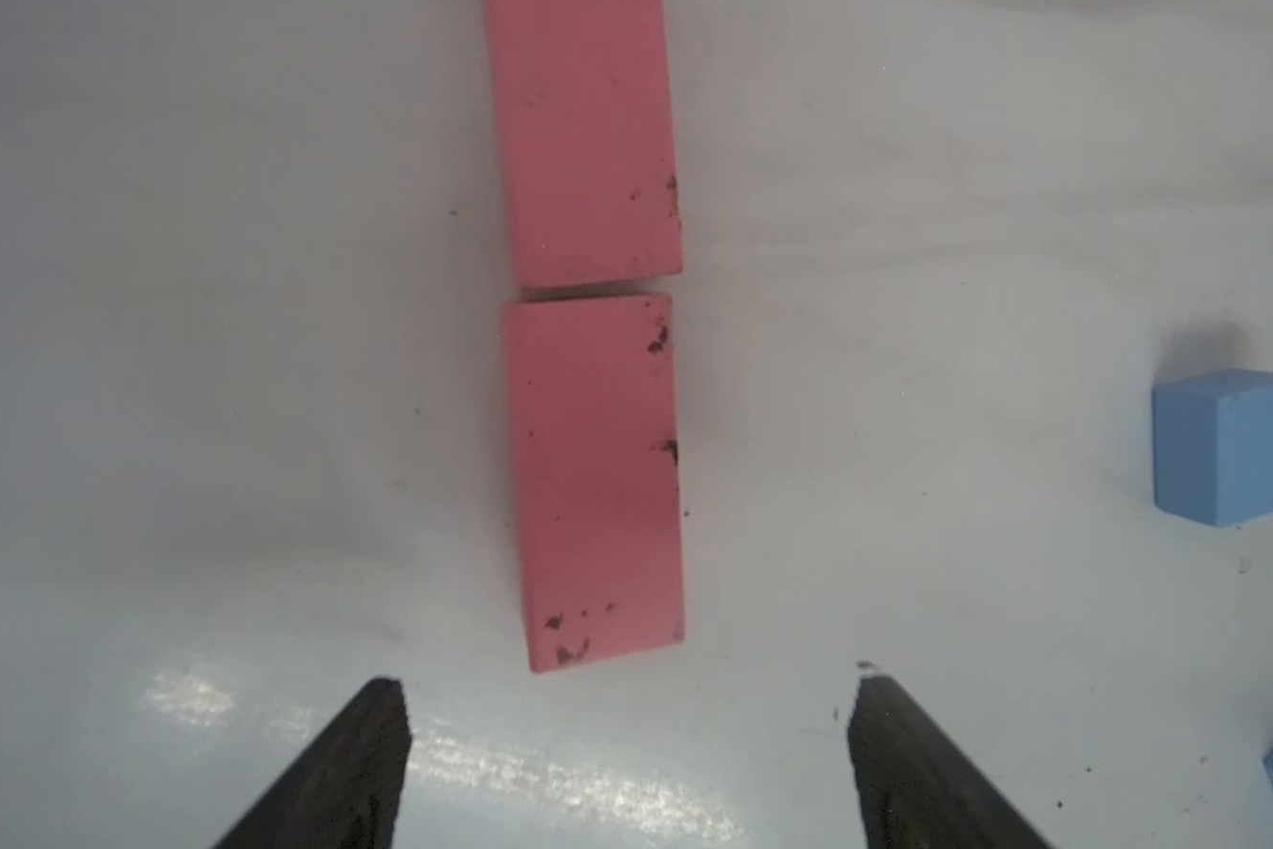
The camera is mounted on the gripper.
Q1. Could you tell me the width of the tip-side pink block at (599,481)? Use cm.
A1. 2.8

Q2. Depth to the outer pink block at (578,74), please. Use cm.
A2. 10.1

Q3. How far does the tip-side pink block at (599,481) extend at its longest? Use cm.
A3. 5.9

